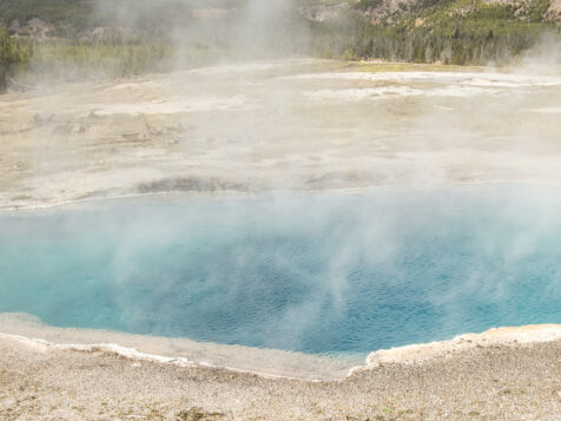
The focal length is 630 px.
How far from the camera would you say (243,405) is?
29.5ft

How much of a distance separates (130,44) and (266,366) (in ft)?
244

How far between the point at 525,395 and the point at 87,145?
2466 centimetres

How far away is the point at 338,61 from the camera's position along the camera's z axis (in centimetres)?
6908

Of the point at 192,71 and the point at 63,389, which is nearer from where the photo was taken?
the point at 63,389

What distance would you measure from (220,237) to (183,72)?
4564cm

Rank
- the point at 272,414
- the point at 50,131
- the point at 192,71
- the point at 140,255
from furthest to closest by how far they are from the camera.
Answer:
the point at 192,71
the point at 50,131
the point at 140,255
the point at 272,414

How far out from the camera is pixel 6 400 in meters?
9.40

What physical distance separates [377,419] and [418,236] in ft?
31.4

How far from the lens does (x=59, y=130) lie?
32645mm

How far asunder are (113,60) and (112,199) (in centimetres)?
4586

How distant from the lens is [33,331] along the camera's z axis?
1230 cm

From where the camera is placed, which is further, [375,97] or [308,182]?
[375,97]

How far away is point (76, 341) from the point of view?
38.5ft

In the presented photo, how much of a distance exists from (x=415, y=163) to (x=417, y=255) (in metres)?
8.89

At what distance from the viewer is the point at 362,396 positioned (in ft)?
29.6

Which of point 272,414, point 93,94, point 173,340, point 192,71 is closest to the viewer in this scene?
point 272,414

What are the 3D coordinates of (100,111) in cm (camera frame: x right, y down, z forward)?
(-1080, -607, 3919)

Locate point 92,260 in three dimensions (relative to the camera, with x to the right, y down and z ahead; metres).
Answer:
(-4.77, 1.25, 16.74)

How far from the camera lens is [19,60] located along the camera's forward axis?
58244 mm

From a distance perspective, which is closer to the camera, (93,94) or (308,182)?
(308,182)

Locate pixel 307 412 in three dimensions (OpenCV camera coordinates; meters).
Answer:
(0.39, 2.73, 8.66)

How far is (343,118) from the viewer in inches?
1344
